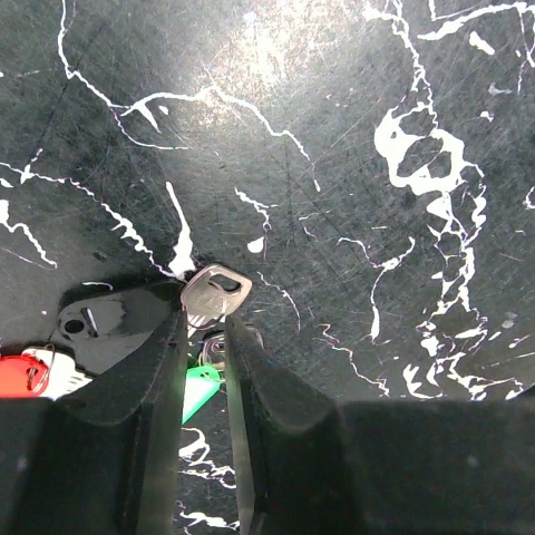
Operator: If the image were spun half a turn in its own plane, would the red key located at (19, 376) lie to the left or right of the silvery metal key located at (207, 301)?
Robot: right
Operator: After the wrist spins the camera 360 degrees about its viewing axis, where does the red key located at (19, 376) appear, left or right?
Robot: left
